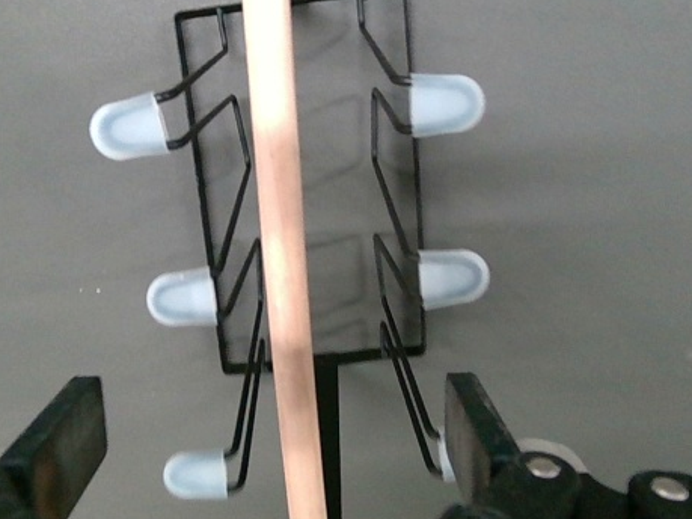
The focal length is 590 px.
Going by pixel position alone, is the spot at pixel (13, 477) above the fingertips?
No.
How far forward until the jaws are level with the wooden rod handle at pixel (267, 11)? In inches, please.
Roughly 0.4in.
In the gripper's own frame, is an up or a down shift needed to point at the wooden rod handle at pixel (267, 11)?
Up.
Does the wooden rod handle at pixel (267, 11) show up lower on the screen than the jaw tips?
No.
